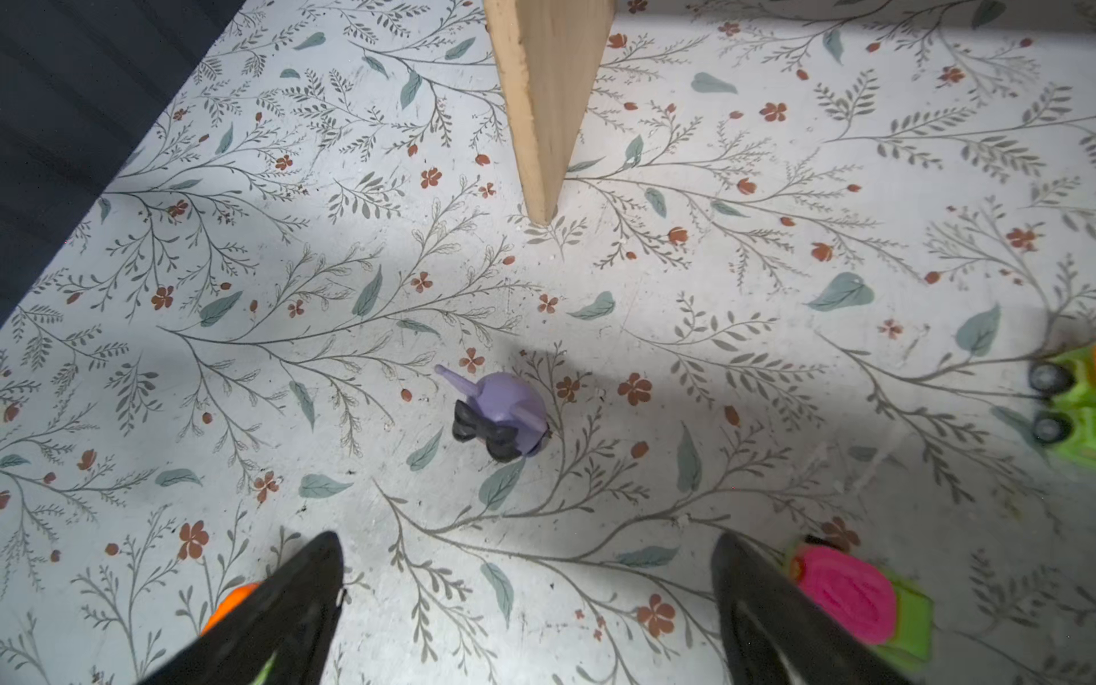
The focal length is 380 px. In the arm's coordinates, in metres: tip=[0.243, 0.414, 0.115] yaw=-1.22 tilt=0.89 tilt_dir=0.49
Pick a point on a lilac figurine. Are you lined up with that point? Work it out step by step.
Lilac figurine: pixel (501, 415)
Going straight down, the gripper lands at: (559, 533)
Offset right in the picture: about -0.017 m
Offset up in the picture: about 0.043 m
Picture right, in the arm's axes = (cos(yaw), sin(yaw)) = (cos(-1.22), sin(-1.22)) = (0.344, -0.939)
Picture up, in the arm's axes = (-sin(yaw), cos(yaw)) = (0.939, 0.344)
Move = offset right * picture right + offset up * picture up = -0.017 * (0.344, -0.939) + 0.043 * (0.939, 0.344) = (0.035, 0.031) m
Target = tip + move = (0.243, 0.414) + (0.035, 0.031) = (0.278, 0.445) m
Distance to move = sqrt(0.035^2 + 0.031^2) = 0.047 m
Lined up (within 0.02 m)? 0.047 >= 0.02, so no
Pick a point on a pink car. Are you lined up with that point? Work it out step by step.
Pink car: pixel (848, 592)
Going straight down, the gripper lands at: (559, 533)
Offset right in the picture: about 0.107 m
Offset up in the picture: about -0.018 m
Picture right, in the arm's axes = (cos(yaw), sin(yaw)) = (cos(-1.22), sin(-1.22)) = (0.344, -0.939)
Picture up, in the arm's axes = (-sin(yaw), cos(yaw)) = (0.939, 0.344)
Move = offset right * picture right + offset up * picture up = 0.107 * (0.344, -0.939) + (-0.018) * (0.939, 0.344) = (0.020, -0.107) m
Target = tip + move = (0.243, 0.414) + (0.020, -0.107) = (0.263, 0.307) m
Distance to move = sqrt(0.020^2 + (-0.107)^2) = 0.109 m
Lined up (within 0.02 m)? 0.109 >= 0.02, so no
